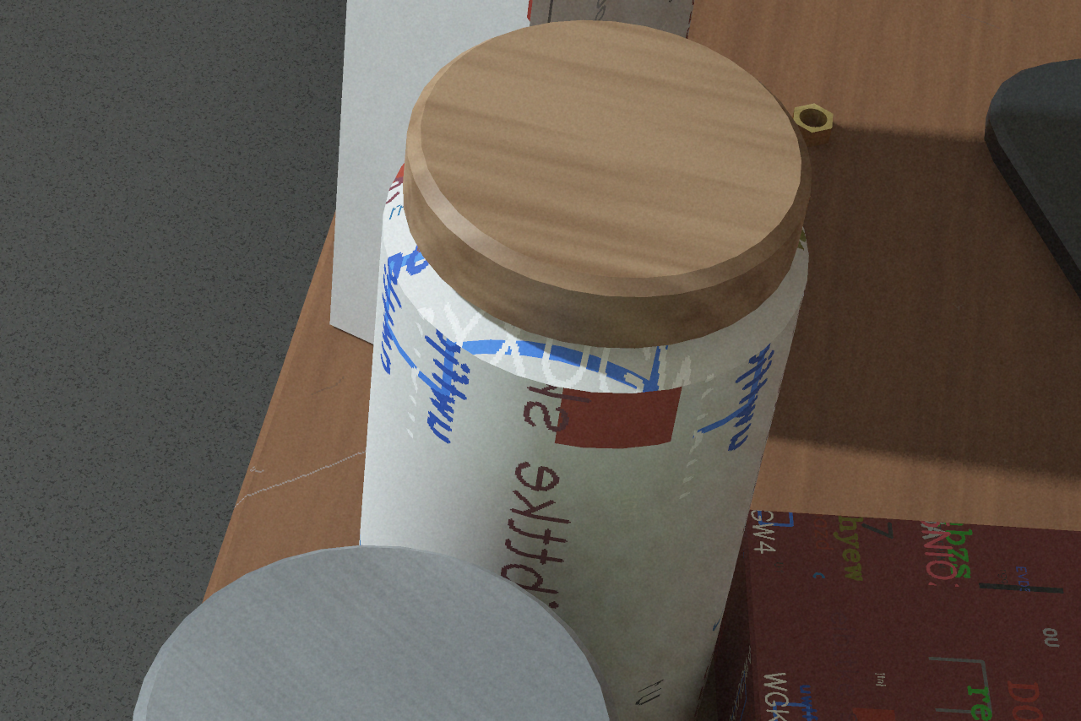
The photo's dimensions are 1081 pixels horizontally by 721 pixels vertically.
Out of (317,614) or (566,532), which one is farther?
(566,532)

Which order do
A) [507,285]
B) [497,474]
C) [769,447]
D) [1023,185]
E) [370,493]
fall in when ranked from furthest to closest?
[1023,185]
[769,447]
[370,493]
[497,474]
[507,285]

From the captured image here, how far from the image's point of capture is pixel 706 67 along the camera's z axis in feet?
1.298

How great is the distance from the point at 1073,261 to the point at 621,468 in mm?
222

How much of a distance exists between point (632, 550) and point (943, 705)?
0.077 m

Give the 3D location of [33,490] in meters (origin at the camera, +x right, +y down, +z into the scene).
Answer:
(-0.268, 0.068, 1.294)

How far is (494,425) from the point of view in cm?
38.2

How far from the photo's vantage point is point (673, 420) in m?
0.380

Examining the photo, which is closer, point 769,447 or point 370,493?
point 370,493

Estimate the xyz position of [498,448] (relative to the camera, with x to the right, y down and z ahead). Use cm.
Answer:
(-0.7, 1.4, 38.6)

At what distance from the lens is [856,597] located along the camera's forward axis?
1.503 feet

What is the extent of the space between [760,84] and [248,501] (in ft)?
0.547

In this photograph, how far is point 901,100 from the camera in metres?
0.619

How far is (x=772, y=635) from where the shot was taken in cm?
45.0

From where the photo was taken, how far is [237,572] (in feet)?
1.627

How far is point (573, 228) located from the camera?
36.7 cm

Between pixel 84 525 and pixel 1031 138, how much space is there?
0.784m
